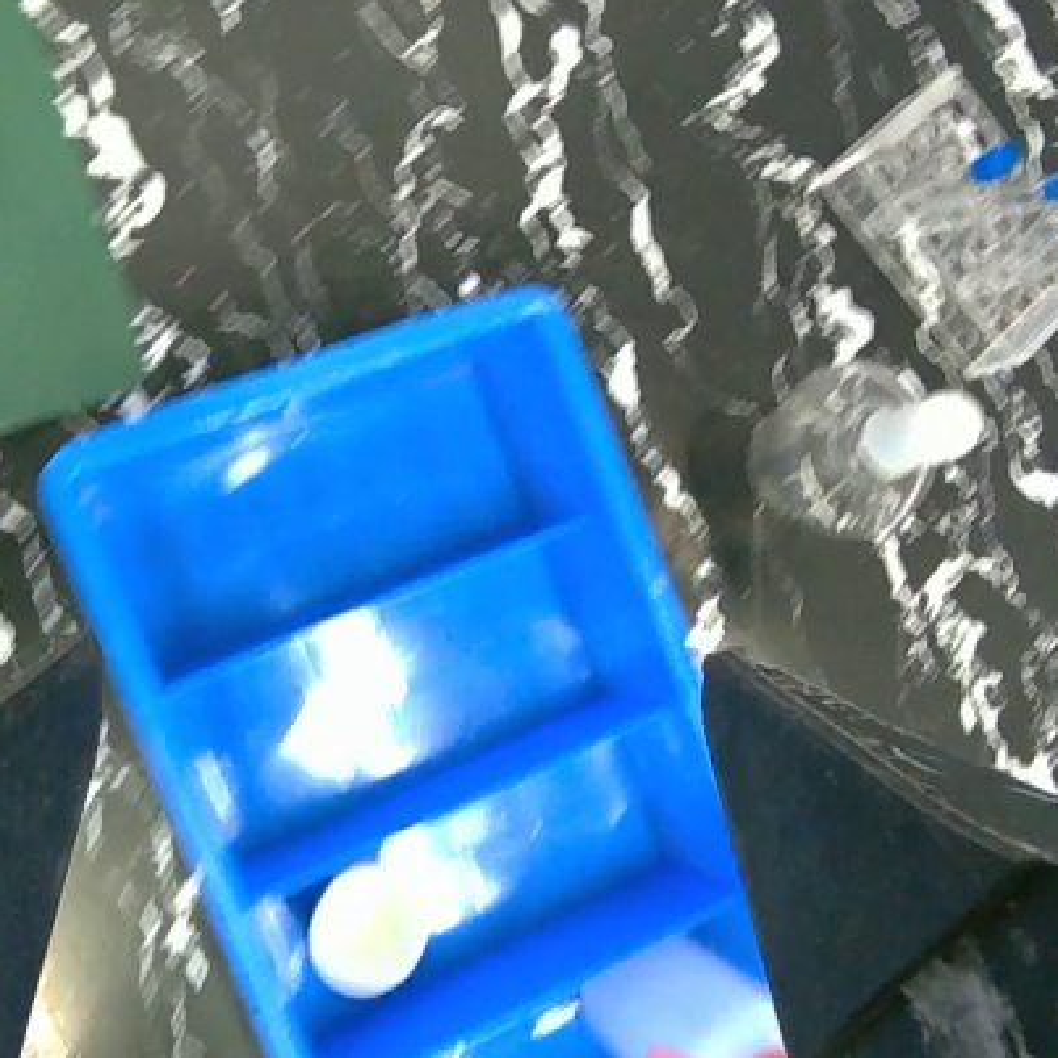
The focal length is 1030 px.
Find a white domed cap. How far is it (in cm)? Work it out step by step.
Position in the image: (928, 434)
Edge pixels: (864, 452), (984, 414)
Span in the image = sqrt((984 - 864)**2 + (452 - 414)**2) = 126 px
Physical span ~ 5.0 cm
Depth = focal length * physical span / span in the image = 1030 * 5.0 / 126 = 40.9 cm
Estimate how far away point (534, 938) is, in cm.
44.5
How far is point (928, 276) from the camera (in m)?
0.53
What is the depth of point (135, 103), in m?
0.45
